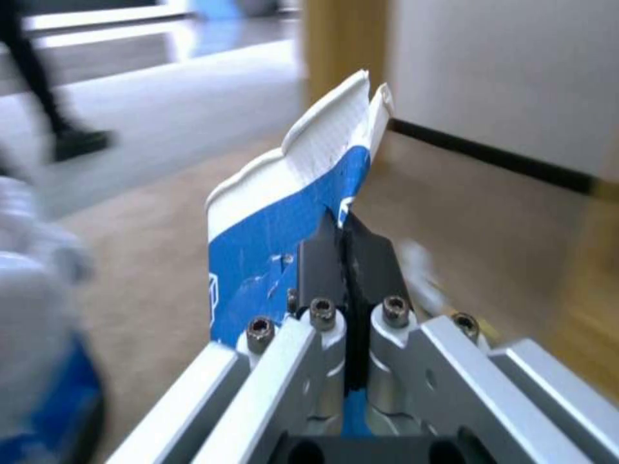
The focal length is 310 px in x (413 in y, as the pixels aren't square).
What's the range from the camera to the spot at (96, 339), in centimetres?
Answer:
68.2 centimetres
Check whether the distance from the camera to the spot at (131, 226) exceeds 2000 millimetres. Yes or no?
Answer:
no
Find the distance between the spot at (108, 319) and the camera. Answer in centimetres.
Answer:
72.4 centimetres
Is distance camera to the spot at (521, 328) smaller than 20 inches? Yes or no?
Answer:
no
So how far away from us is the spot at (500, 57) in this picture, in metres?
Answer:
1.048 metres
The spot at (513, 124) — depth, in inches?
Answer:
42.2 inches
